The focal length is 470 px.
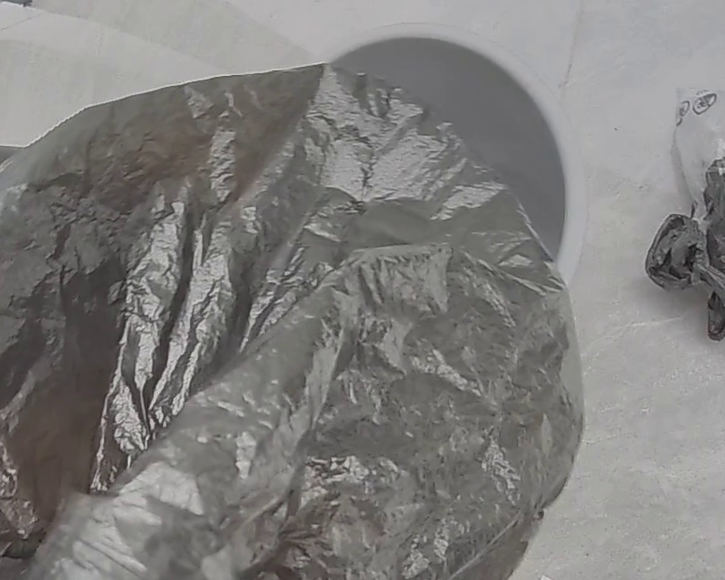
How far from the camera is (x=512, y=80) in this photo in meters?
0.270

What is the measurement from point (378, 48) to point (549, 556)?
18.96 inches

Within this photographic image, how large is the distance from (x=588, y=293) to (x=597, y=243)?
0.047m

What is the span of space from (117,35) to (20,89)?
0.441 metres

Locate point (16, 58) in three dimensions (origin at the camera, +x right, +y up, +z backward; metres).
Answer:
(-0.793, 0.657, -0.996)

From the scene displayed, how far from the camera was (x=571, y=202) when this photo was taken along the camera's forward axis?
0.250m

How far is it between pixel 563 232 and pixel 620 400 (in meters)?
0.273

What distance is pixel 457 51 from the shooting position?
288 mm

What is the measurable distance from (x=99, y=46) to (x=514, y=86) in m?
0.846

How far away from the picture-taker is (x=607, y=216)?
18.41 inches

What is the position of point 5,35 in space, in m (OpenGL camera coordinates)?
(-0.857, 0.768, -1.031)

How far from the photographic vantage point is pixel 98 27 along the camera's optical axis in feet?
2.646

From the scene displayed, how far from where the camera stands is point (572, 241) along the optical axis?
254 mm

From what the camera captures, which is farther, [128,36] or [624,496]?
[128,36]

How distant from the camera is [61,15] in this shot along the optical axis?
34.42 inches

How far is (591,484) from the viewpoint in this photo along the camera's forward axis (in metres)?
0.452

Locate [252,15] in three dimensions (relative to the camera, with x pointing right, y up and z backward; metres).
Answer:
(-0.122, 0.381, -0.635)

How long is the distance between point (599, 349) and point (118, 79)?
0.831m

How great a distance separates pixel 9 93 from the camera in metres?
1.015
